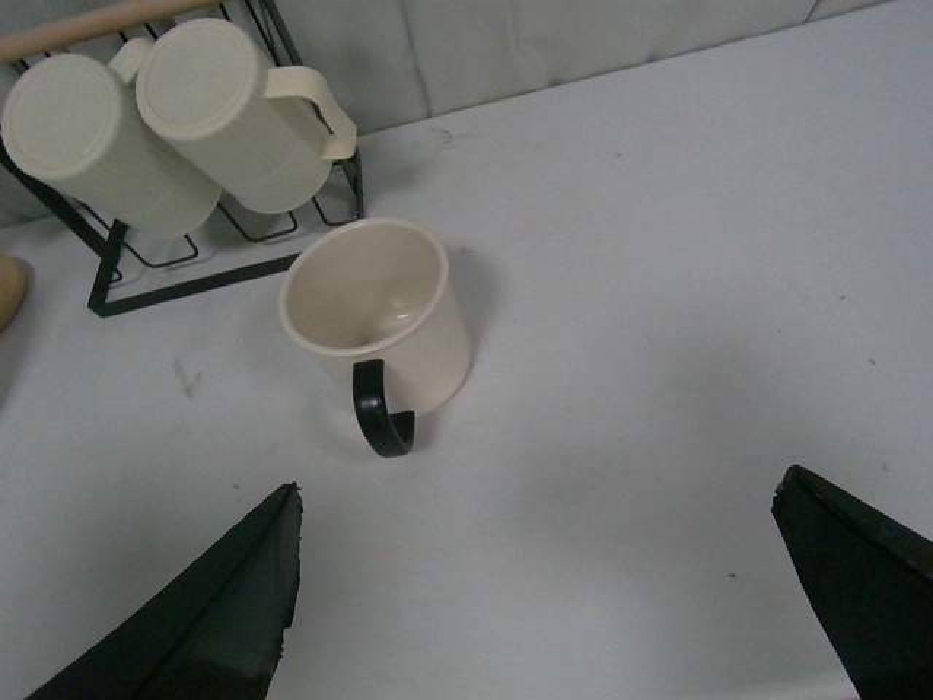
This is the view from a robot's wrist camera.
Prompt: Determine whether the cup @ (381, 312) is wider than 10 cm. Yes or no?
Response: no

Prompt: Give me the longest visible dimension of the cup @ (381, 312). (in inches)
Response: Probably 4.6 in.

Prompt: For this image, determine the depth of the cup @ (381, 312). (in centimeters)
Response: The cup @ (381, 312) sits about 40.0 cm away.

